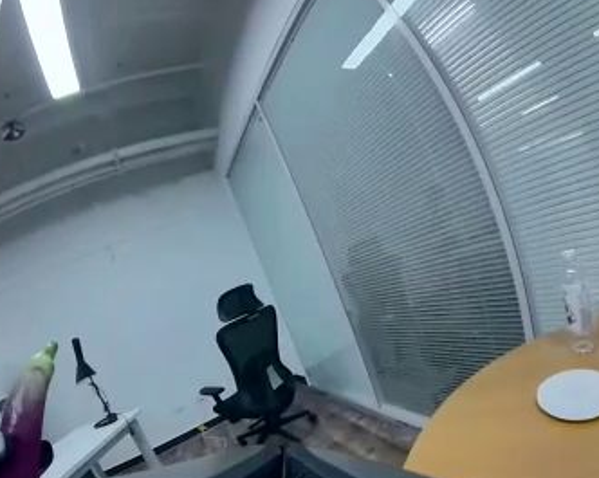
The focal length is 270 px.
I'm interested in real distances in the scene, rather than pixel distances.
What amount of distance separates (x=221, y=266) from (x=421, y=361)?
227.2cm

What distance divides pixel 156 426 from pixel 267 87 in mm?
3177

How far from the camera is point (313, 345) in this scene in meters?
2.357

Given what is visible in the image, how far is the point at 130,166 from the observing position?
2686 mm

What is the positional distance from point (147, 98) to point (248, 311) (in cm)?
250.7

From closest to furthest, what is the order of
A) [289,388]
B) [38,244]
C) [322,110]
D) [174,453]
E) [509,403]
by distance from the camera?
[509,403] → [322,110] → [289,388] → [174,453] → [38,244]

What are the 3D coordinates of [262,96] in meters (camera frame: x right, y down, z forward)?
(-0.261, -1.064, 2.007)

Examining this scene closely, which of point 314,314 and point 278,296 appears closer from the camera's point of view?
point 314,314

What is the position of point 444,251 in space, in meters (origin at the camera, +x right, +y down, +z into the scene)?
(0.598, 0.031, 1.069)

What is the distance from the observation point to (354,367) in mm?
1813

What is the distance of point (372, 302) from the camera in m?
1.530

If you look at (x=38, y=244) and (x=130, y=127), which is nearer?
(x=38, y=244)

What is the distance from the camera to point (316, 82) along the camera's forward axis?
1.489 meters

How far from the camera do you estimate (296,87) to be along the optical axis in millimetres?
1648

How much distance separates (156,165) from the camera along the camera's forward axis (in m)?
3.057

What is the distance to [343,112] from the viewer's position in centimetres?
138.7

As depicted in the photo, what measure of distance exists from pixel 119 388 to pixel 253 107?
9.380 feet
